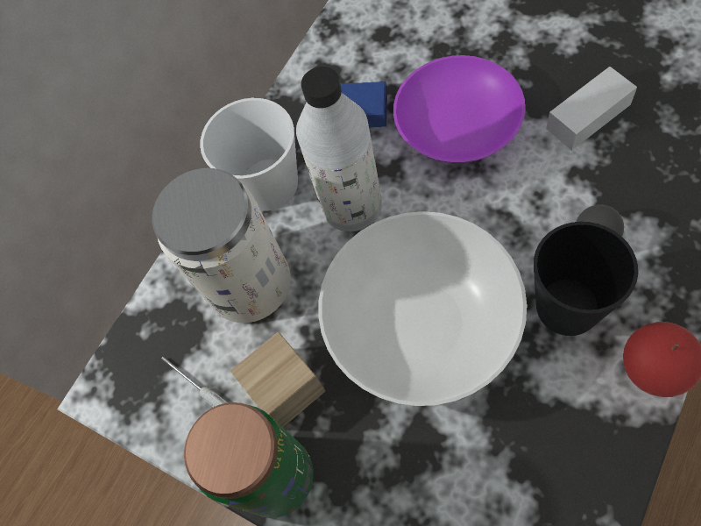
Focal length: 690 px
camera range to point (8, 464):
1541 mm.
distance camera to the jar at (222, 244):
532 mm.
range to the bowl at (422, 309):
647 mm.
